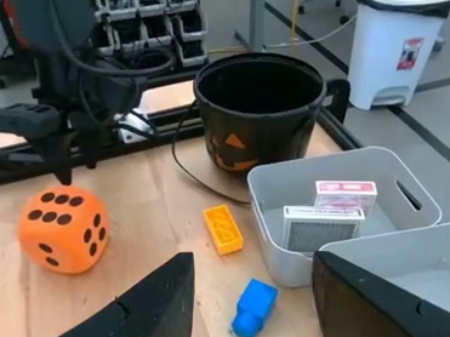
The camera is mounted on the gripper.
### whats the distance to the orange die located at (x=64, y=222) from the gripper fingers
37 centimeters

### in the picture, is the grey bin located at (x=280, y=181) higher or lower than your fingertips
higher

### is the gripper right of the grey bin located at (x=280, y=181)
no

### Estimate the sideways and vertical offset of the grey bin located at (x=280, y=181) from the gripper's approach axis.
right 7 centimeters, then down 10 centimeters

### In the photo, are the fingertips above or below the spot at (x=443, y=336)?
above

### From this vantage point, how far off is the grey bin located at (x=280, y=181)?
50 centimeters

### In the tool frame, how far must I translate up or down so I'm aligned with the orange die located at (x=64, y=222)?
down 12 centimeters

